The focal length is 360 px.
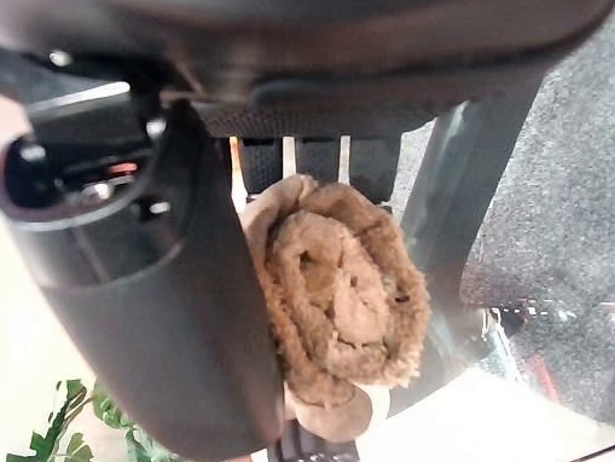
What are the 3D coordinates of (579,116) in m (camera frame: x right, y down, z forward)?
(0.382, -0.161, 0.550)

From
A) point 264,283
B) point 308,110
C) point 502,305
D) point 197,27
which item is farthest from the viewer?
point 502,305

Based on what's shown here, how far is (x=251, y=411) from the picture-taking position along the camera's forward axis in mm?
88

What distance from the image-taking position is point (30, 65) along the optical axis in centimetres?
4.9

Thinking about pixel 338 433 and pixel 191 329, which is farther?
pixel 338 433

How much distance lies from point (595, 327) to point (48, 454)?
1366 mm

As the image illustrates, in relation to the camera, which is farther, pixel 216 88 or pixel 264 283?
pixel 264 283

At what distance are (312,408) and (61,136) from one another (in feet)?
0.295

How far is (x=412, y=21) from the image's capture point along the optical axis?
51 mm

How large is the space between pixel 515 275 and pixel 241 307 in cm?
67.6

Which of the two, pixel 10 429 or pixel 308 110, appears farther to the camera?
pixel 10 429

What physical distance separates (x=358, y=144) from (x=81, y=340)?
0.092m

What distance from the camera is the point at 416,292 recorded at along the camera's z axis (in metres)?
0.104

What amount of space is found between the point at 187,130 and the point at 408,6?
38mm

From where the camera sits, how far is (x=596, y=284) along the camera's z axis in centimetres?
55.3

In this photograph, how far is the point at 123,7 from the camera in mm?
43

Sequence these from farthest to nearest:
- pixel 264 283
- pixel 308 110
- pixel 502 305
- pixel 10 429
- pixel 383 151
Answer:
pixel 10 429, pixel 502 305, pixel 383 151, pixel 264 283, pixel 308 110

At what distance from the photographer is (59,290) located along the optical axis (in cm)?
5.7

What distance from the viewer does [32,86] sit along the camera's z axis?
0.163 ft

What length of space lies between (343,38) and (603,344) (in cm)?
67.7

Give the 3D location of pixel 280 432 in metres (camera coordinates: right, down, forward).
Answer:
(-0.008, 0.058, 0.104)

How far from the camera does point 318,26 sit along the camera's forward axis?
0.049 metres

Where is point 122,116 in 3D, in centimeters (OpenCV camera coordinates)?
(-2.8, -1.7, 5.4)
